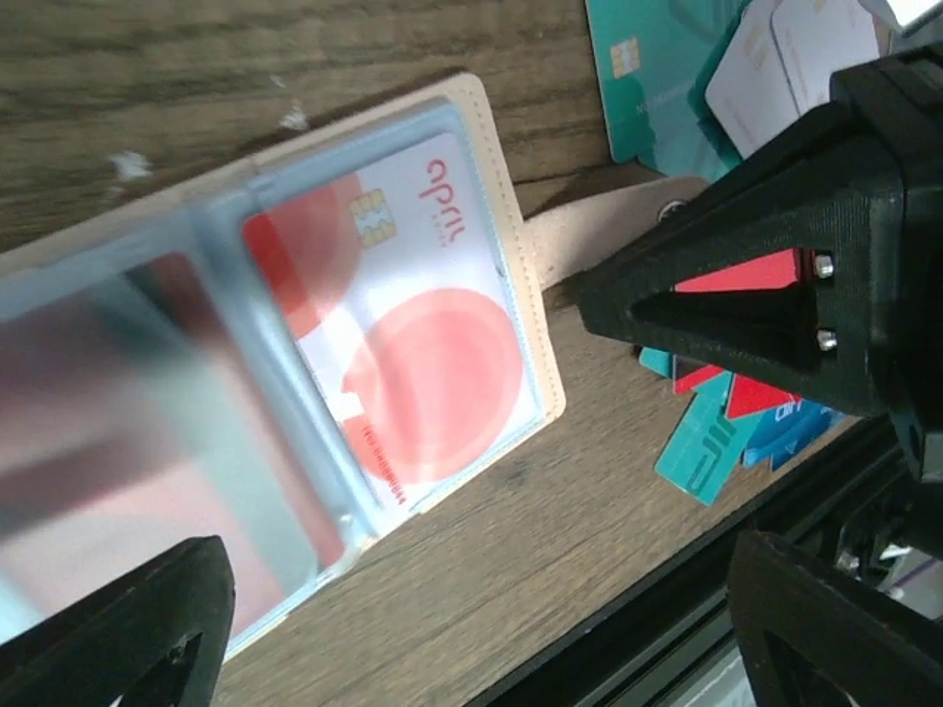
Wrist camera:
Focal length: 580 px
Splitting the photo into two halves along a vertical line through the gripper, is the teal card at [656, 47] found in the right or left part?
right
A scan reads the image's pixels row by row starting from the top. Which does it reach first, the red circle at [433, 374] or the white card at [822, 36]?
the white card
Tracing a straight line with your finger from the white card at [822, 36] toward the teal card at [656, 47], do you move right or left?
left
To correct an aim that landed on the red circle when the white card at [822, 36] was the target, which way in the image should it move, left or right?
right
